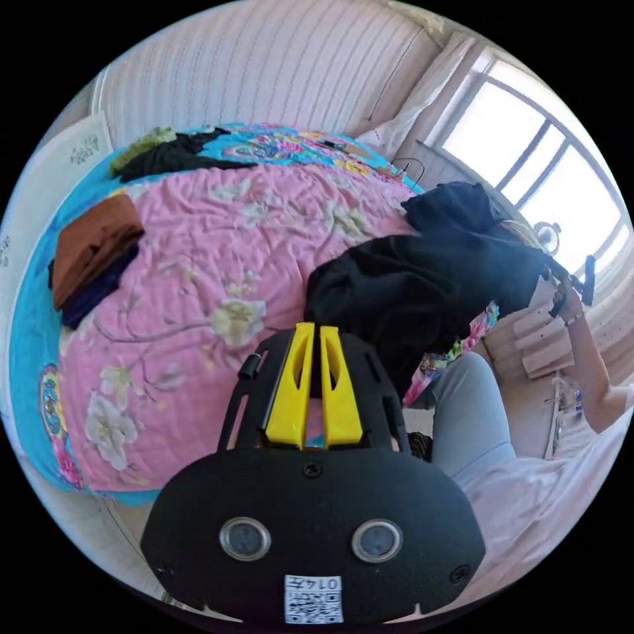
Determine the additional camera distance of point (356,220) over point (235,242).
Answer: 18.6 cm
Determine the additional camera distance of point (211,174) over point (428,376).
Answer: 7.4 cm
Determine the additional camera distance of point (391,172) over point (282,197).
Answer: 50.5 cm
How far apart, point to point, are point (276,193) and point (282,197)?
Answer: 2.5 cm
